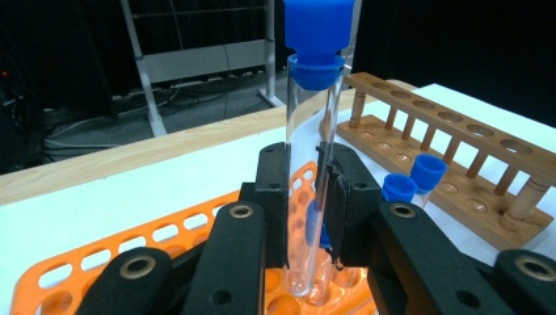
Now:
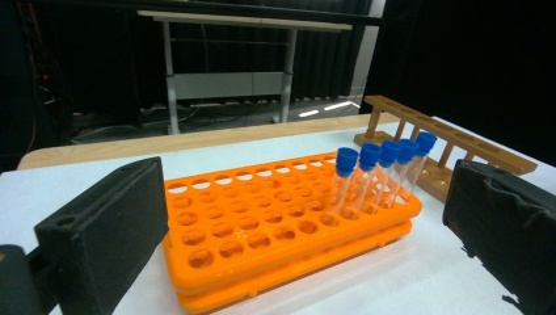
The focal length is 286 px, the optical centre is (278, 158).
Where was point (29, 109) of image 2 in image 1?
out of view
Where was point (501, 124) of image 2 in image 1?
[508, 77]
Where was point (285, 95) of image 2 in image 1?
[269, 65]
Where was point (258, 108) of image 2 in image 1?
[244, 81]
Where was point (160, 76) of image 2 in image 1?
[133, 58]
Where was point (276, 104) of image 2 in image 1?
[262, 75]
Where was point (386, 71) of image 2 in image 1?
[376, 28]
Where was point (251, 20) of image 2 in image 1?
out of view
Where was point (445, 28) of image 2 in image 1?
out of view
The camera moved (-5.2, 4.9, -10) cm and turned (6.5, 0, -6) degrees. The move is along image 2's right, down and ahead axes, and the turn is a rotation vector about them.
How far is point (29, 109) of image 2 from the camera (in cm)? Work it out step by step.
In image 1: out of view, so can't triangulate
Depth by eye: about 113.6 cm
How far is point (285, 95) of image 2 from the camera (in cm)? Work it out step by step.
In image 1: (269, 65)
Lens distortion: small
Without the rotation = (269, 65) rotated by (-6.5, 0, 6) degrees = (277, 99)
Parallax in x = 277 - 285 = -8 px, too small to triangulate
Depth by eye: about 195.6 cm
